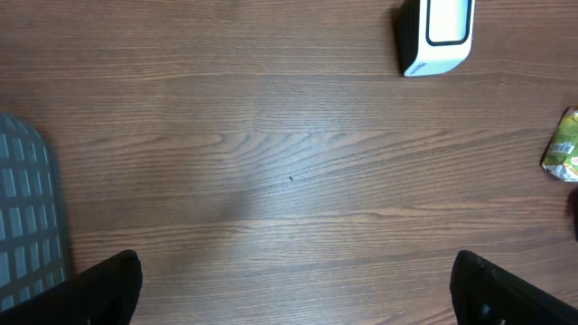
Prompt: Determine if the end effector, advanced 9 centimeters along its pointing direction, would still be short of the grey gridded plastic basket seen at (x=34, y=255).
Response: yes

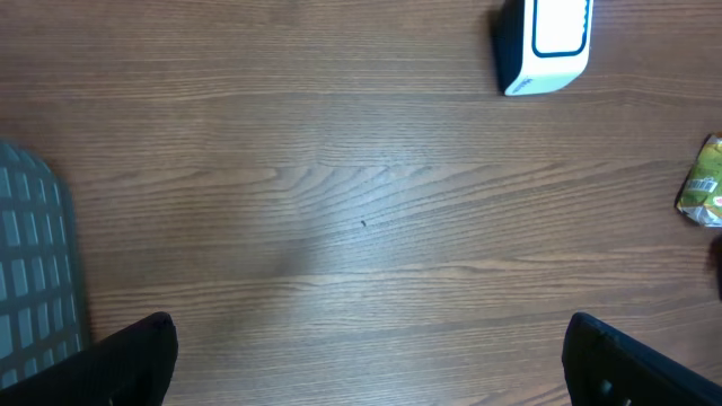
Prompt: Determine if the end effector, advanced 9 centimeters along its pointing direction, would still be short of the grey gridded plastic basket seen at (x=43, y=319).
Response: yes

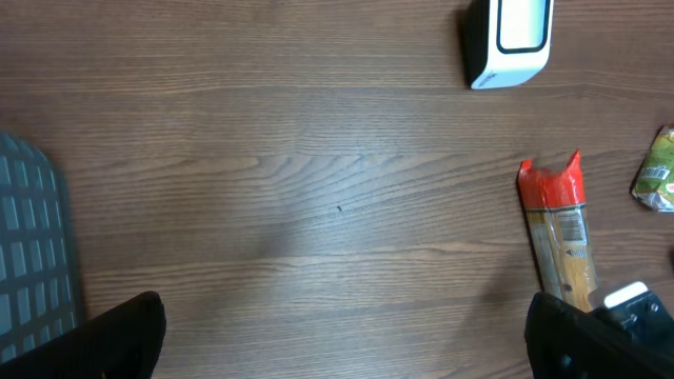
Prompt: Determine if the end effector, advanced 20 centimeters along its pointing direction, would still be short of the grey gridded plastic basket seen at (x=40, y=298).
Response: no

